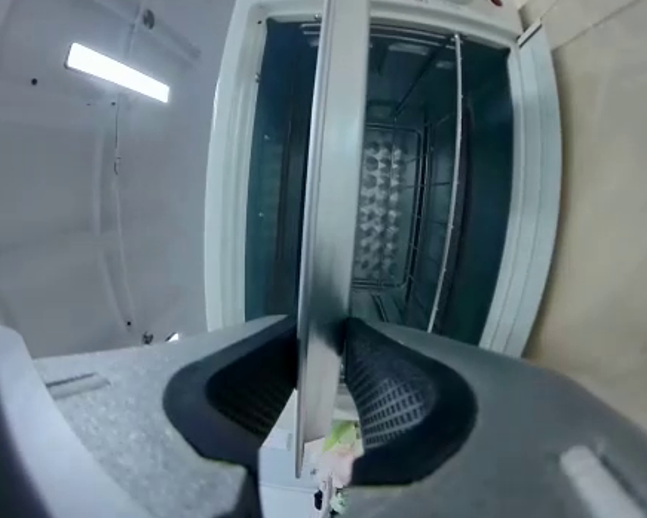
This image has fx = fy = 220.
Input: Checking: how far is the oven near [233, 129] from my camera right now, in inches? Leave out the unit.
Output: 5.4
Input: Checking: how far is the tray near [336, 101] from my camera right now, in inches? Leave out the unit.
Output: 2.8
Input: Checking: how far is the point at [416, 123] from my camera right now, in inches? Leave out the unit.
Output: 12.3
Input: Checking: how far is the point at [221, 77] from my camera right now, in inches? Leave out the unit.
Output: 4.8
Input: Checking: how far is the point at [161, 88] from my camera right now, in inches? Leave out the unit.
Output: 66.9
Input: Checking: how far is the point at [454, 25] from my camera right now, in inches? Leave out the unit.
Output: 3.9
